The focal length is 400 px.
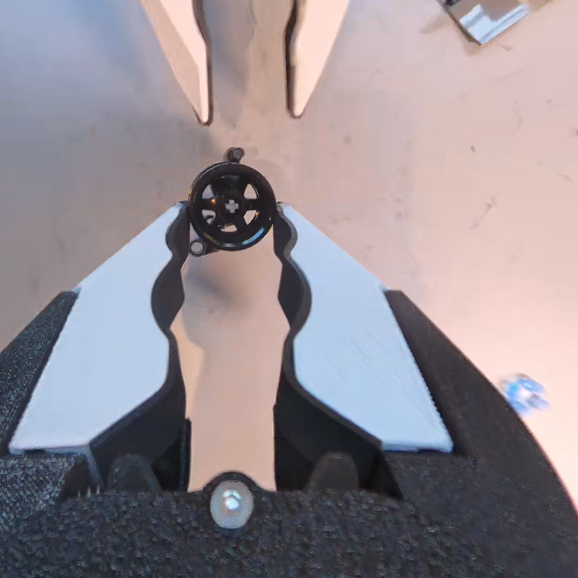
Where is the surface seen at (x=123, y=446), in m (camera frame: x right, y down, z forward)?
(-0.028, 0.025, 0.065)

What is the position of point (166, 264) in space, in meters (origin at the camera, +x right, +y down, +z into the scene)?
(-0.032, -0.007, 0.098)

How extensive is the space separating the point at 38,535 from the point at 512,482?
0.213ft

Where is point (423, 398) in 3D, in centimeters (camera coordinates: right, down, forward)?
(2.3, 1.8, 7.6)

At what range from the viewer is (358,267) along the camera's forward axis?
4.16 inches

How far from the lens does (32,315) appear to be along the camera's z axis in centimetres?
17.6

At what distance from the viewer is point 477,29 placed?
0.170 meters

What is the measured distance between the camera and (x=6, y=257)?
0.566ft

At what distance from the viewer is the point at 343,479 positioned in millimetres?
62

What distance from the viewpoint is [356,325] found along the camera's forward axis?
0.089 meters

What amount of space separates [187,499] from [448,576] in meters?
0.032

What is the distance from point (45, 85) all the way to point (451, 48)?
0.185 m

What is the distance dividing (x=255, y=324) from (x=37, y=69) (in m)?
0.158

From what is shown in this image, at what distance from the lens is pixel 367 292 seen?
98 millimetres

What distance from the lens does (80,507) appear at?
2.01 inches

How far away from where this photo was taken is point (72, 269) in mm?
175
